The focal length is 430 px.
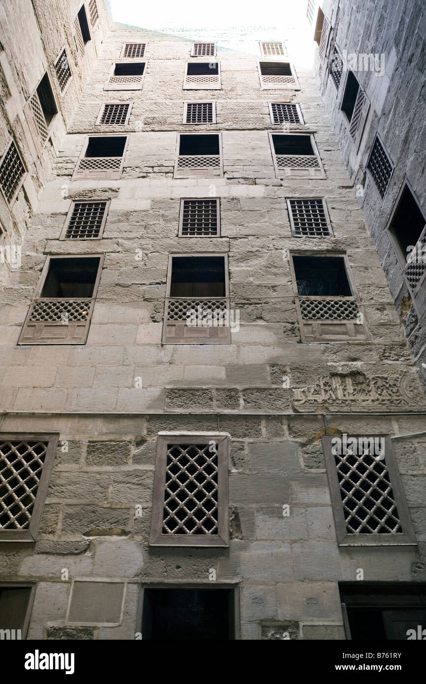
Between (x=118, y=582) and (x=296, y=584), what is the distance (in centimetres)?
185

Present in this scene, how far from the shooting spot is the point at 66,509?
4.91 meters

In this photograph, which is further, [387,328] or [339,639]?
[387,328]

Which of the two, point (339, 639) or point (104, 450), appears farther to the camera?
point (104, 450)

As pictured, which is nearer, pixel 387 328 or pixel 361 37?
pixel 387 328

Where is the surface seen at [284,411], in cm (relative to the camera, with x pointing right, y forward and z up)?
(94, 565, -91)

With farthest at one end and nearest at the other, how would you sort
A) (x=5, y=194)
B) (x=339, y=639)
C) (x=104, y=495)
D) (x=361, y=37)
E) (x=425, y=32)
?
(x=361, y=37), (x=5, y=194), (x=425, y=32), (x=104, y=495), (x=339, y=639)

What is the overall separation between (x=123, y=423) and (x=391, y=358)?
3808mm

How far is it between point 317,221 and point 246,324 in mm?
2924

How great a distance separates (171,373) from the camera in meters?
5.97

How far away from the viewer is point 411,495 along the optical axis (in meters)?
4.98

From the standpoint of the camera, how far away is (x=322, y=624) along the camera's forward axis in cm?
426

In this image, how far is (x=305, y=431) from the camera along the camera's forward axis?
548 centimetres

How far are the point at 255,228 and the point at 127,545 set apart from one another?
18.2 ft

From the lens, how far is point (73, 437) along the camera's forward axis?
17.8ft

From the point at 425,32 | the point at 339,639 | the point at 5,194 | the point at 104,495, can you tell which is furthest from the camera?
the point at 5,194

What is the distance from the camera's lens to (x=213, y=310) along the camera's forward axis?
669 cm

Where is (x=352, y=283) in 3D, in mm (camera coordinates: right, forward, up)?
(2282, 7027, 950)

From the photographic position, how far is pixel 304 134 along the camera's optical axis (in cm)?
1019

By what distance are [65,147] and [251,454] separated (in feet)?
27.5

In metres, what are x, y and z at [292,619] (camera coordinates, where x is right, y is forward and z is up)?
(0.80, 4.29, -2.77)

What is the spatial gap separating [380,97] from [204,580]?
8.19 metres

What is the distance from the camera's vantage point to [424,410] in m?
5.56
